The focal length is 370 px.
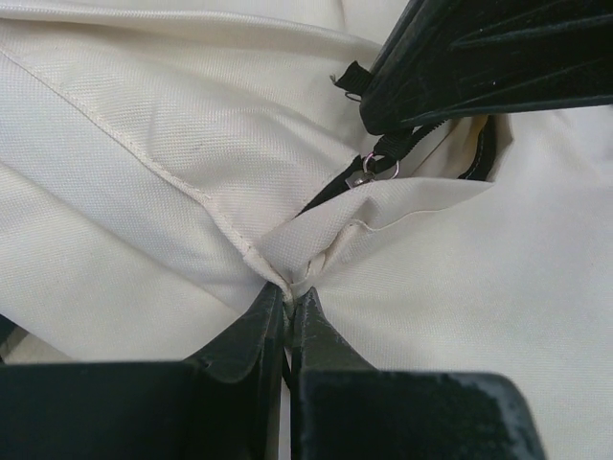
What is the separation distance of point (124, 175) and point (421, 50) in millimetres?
110

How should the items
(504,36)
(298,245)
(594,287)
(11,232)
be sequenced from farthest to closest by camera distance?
(594,287), (11,232), (298,245), (504,36)

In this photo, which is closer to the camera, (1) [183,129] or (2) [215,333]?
(1) [183,129]

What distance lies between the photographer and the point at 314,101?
16.3 cm

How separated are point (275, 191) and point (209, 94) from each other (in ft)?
0.15

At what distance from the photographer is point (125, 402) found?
3.2 centimetres

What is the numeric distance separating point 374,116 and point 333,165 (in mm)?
23

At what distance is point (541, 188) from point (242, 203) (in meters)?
0.15

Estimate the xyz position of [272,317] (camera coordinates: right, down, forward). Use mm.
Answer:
(-12, 24, 107)

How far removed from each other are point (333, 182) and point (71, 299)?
0.384ft

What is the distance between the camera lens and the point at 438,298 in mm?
164

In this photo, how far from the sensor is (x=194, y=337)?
0.515 ft

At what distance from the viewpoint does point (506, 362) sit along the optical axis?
0.16 meters

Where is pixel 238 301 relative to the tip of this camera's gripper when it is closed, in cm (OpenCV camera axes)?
(-2.2, 0.4, 0.7)

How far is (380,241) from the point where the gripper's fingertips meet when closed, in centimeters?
4.3

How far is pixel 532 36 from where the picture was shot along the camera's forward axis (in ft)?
0.32

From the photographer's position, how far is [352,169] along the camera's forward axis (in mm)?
135

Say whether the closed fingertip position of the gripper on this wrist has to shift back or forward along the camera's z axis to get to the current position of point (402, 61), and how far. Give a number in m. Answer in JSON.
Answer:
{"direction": "back", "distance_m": 0.039}

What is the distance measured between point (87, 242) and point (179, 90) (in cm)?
7.3

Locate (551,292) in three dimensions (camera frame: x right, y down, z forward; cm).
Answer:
(11.1, 2.8, 17.2)

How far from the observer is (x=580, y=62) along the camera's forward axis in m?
0.10

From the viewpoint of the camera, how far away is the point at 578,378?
166 millimetres

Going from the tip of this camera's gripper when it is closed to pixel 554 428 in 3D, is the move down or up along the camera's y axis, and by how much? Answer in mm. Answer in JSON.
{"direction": "down", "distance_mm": 61}

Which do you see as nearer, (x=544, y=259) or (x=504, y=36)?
(x=504, y=36)

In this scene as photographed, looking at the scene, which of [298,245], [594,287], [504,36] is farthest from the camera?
[594,287]

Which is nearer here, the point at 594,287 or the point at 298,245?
the point at 298,245

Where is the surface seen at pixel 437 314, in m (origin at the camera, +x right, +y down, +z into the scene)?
(0.054, 0.036, 0.162)
